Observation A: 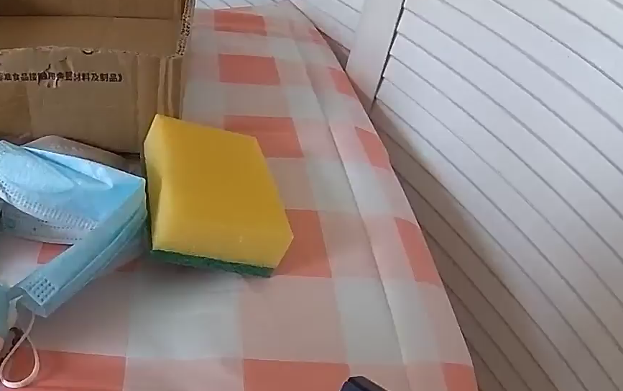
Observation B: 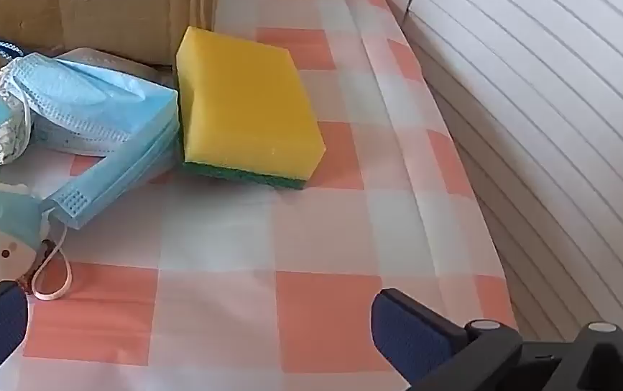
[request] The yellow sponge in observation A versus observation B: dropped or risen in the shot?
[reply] dropped
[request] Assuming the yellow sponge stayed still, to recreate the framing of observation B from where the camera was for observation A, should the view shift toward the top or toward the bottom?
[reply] toward the bottom
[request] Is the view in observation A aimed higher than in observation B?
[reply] yes
